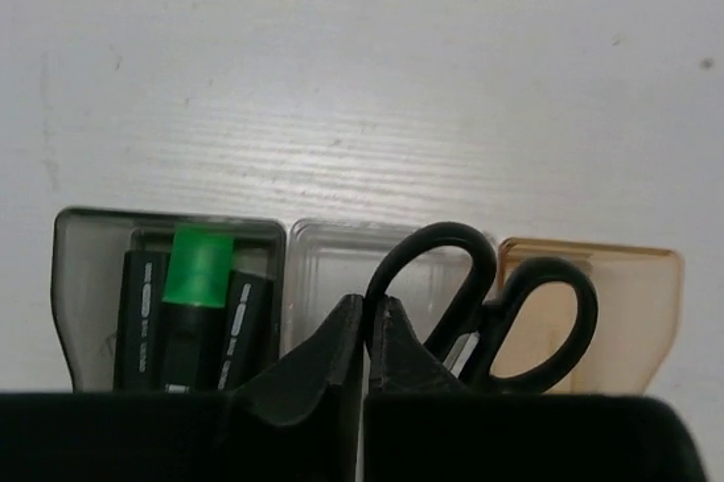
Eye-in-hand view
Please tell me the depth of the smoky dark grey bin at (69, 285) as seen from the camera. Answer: 18.6 centimetres.
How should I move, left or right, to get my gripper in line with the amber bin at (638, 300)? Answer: Right.
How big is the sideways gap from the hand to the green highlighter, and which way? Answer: Left by 7.6 centimetres.
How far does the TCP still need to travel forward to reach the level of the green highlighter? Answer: 5.1 centimetres.
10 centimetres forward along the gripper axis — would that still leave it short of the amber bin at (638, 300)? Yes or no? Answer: No.
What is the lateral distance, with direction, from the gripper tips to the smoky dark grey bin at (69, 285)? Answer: Left by 11.1 centimetres.
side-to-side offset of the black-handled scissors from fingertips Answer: Right by 1.7 centimetres.
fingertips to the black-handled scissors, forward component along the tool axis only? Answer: 0.9 centimetres.
